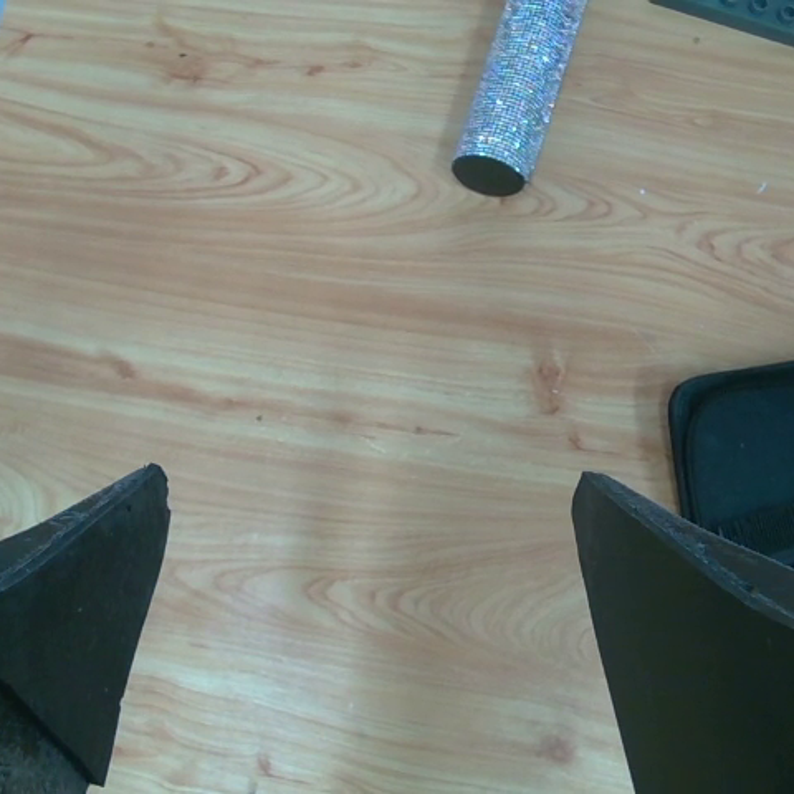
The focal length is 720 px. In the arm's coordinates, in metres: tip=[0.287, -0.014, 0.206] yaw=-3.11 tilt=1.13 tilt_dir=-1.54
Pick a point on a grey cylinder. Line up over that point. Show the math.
Grey cylinder: at (526, 62)
Where the gripper would land: (371, 540)
Error right in the image ≈ 0.074 m
Error up in the image ≈ 0.229 m
Image right, in the arm's axes = (cos(yaw), sin(yaw)) = (cos(-3.11), sin(-3.11)) = (-1.000, -0.032)
Image up, in the arm's axes = (-sin(yaw), cos(yaw)) = (0.032, -1.000)
Move = error right × image right + error up × image up = 0.074 × (-1.000, -0.032) + 0.229 × (0.032, -1.000) = (-0.067, -0.231) m
Goal = tip + move = (0.287, -0.014) + (-0.067, -0.231) = (0.220, -0.245) m
Distance to move = √((-0.067)² + (-0.231)²) = 0.241 m
Already lined up (within 0.02 m)? 0.241 ≥ 0.02, so no
